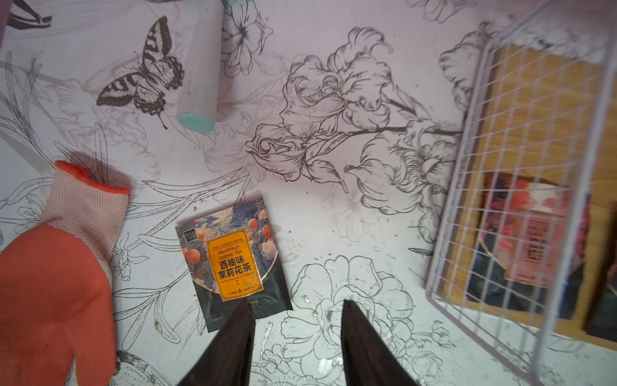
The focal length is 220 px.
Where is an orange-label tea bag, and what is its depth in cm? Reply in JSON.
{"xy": [234, 263], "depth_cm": 18.0}
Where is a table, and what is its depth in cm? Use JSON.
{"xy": [333, 217], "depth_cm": 18.2}
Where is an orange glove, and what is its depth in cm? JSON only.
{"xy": [49, 284], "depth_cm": 18.1}
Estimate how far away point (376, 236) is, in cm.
18.1
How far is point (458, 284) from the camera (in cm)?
16.5
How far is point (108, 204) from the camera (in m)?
0.182
